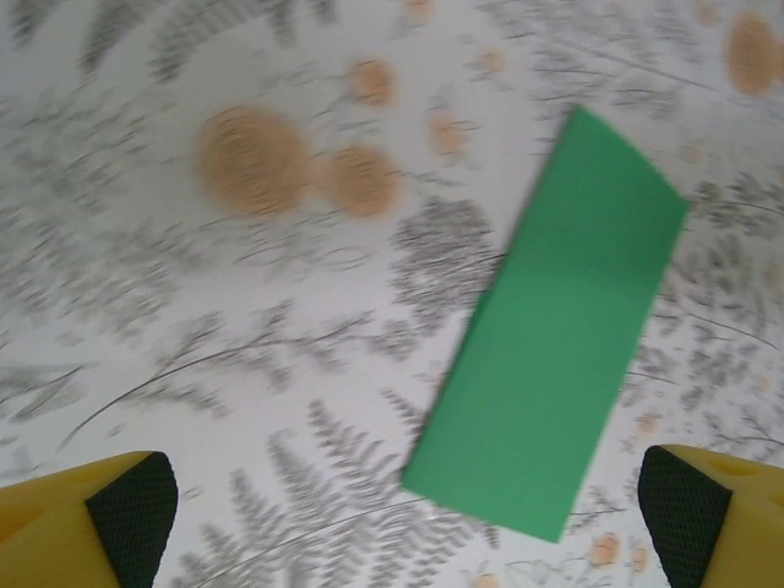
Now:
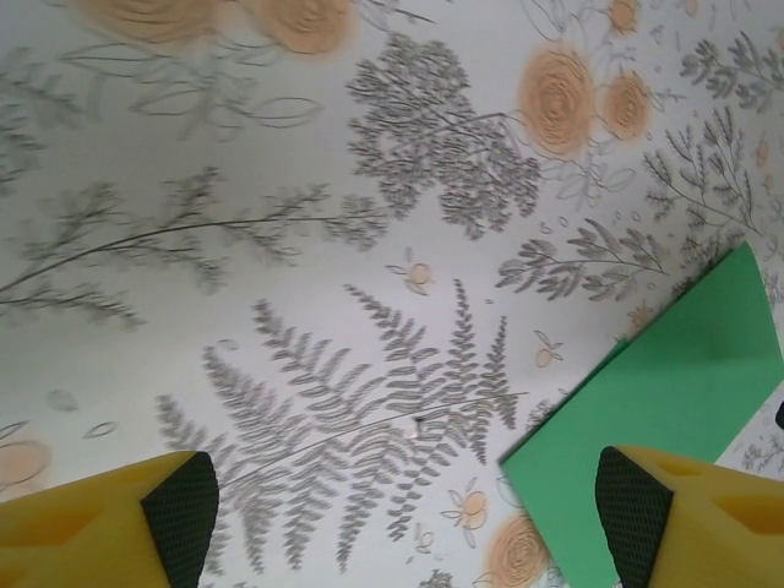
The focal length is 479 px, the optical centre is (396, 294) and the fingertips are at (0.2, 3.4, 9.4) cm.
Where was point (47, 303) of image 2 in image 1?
[165, 397]
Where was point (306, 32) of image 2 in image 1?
[364, 201]
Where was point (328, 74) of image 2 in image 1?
[379, 229]
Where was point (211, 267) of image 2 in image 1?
[281, 373]
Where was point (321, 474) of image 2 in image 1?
[353, 544]
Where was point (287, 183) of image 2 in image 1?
[341, 310]
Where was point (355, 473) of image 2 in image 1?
[381, 546]
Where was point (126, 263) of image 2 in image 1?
[222, 370]
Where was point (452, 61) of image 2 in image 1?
[477, 214]
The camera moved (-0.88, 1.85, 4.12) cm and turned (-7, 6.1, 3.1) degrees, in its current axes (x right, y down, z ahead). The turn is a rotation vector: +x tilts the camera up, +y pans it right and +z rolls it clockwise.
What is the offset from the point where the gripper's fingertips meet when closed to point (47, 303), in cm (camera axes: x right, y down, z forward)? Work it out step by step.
Match in image 1: (165, 397)
Lens distortion: small
Without the rotation = (165, 397) rotated by (7, -6.1, -3.1) degrees = (109, 355)
Disparity in x = 109 - 47 = 62 px
Pixels from centre = 109 - 396 = -287 px
Depth = (focal length * move right - pixels from centre * move ahead) / disparity = (479 * (-0.88) - (-287) * 4.12) / 62 = (-421.52 - (-1182.44)) / 62 = 760.92 / 62 = 12.3 cm
Right of the camera = (x - centre x) * depth / focal length = (47 - 396) * 12.3 / 479 = -9.0 cm
Down from the camera = (y - centre y) * depth / focal length = (303 - 294) * 12.3 / 479 = 0.2 cm
From the fingertips = (right, down, depth) - fingertips = (-9.0, 0.2, 12.3) - (0.2, 3.4, 9.4) = (-9.2, -3.2, 2.9) cm
If I closed now, would that point be between the fingertips? no
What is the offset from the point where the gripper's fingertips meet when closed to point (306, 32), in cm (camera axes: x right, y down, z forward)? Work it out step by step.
Match in image 1: (364, 201)
Lens distortion: small
Without the rotation = (364, 201) rotated by (7, -6.1, -3.1) degrees = (303, 140)
Disparity in y = 140 - 32 = 108 px
Pixels from centre = 140 - 294 = -154 px
Depth = (focal length * move down - pixels from centre * move ahead) / disparity = (479 * 1.85 - (-154) * 4.12) / 108 = (886.15 - (-634.48)) / 108 = 1520.63 / 108 = 14.1 cm
Right of the camera = (x - centre x) * depth / focal length = (306 - 396) * 14.1 / 479 = -2.6 cm
Down from the camera = (y - centre y) * depth / focal length = (32 - 294) * 14.1 / 479 = -7.7 cm
From the fingertips = (right, down, depth) - fingertips = (-2.6, -7.7, 14.1) - (0.2, 3.4, 9.4) = (-2.8, -11.1, 4.7) cm
If I closed now, would that point be between the fingertips? no
